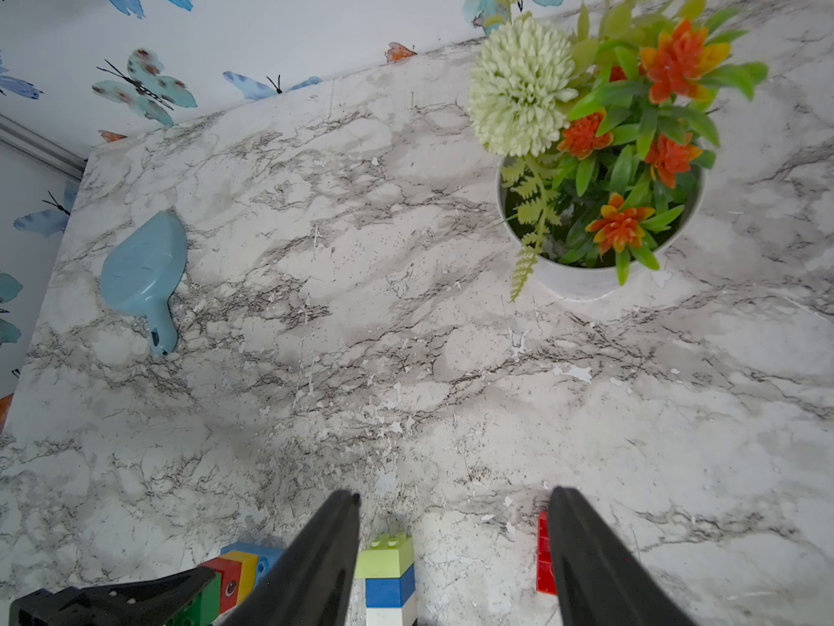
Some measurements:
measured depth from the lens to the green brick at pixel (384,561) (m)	0.289
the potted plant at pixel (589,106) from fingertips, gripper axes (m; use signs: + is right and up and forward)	(+0.066, +0.095, +0.125)
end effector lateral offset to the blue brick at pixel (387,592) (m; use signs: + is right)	-0.047
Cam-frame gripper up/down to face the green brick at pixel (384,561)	down
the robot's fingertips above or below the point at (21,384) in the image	below
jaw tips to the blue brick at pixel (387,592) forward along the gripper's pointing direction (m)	0.095
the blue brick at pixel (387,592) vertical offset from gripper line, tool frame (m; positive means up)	-0.224
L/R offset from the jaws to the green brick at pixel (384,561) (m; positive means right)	-0.051
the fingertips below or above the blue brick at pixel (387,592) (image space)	above
